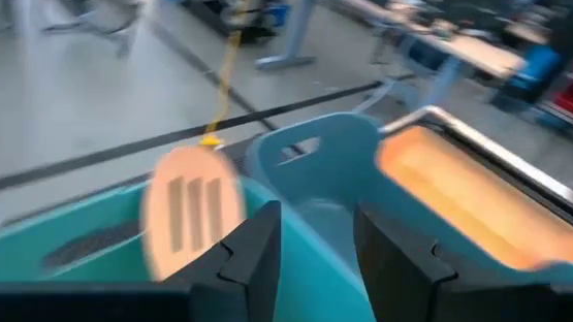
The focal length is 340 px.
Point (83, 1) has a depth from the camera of 211 cm.
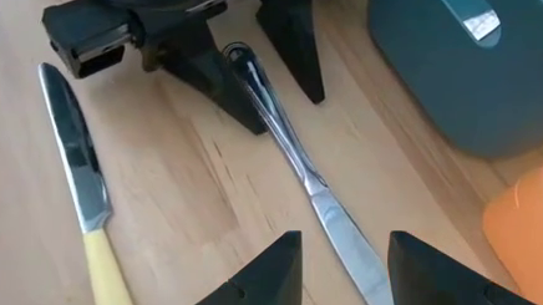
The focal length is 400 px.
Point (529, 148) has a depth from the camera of 21 cm.
